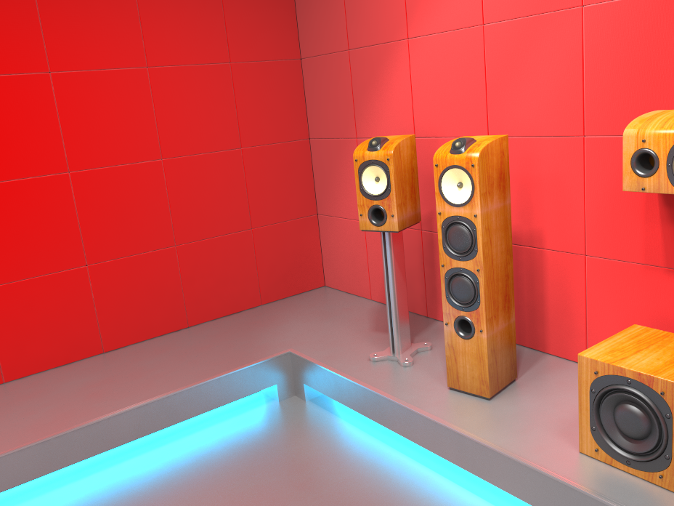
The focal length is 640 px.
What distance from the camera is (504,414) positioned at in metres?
2.48

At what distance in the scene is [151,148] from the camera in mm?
3577

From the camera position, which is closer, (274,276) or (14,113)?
(14,113)

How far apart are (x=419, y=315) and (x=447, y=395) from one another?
1006 millimetres

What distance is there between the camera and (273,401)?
3.35m

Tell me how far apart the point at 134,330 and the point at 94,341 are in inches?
8.5

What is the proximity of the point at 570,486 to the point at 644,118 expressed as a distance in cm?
126

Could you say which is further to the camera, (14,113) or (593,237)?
(14,113)

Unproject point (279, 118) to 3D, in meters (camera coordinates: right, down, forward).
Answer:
(-0.36, -0.84, 4.03)

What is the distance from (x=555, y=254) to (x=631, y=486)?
1105 millimetres

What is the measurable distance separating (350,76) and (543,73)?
132 cm

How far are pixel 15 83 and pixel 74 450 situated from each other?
1759 millimetres

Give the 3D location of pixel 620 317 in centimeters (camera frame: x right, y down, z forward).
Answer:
(117, 26, 263)

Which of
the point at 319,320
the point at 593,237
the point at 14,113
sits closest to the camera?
the point at 593,237

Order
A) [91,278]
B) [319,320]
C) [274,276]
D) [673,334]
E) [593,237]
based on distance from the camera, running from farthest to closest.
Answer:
[274,276] → [319,320] → [91,278] → [593,237] → [673,334]

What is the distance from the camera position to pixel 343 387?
2.98 metres

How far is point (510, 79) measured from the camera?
9.23 feet

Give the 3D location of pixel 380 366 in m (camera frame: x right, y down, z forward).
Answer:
(0.20, 0.53, 3.04)

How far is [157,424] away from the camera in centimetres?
296

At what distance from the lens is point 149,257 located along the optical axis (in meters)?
3.66

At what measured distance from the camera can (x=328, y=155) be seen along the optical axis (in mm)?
4044

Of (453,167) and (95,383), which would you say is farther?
(95,383)

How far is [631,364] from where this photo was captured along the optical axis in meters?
1.98
